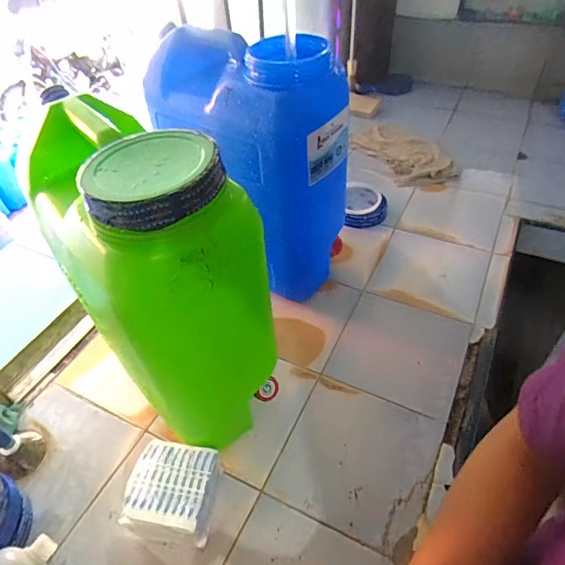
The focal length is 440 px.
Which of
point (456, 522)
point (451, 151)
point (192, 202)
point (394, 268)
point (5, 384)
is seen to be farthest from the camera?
point (451, 151)

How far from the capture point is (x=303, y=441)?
2.080 ft

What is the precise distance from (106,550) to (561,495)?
521 millimetres

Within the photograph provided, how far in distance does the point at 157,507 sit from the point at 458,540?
335 mm

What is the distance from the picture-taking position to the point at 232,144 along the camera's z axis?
618mm

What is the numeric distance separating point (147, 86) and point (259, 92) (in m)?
0.226

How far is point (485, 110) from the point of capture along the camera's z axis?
1.219 meters

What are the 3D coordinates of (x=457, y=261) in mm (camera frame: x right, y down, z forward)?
(345, -42, 868)

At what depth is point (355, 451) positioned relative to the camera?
0.622m

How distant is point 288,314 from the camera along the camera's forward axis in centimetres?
78.1

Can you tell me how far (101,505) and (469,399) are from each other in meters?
0.550

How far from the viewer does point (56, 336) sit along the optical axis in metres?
0.795

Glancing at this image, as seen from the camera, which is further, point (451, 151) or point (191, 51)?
point (451, 151)

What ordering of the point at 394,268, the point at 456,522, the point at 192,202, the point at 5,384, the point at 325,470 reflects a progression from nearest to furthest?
the point at 192,202 → the point at 456,522 → the point at 325,470 → the point at 5,384 → the point at 394,268

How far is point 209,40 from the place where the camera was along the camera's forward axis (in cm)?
62.7

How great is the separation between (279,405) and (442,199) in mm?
643

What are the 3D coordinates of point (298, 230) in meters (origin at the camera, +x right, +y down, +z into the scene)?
(0.026, -0.085, 0.728)

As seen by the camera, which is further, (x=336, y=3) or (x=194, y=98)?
(x=336, y=3)

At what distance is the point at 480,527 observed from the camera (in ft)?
1.338

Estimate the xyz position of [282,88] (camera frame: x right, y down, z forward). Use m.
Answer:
(0.000, -0.242, 0.551)

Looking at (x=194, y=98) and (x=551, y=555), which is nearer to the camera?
(x=551, y=555)

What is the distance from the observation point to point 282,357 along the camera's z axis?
29.30 inches

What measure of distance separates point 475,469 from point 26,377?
0.703 metres
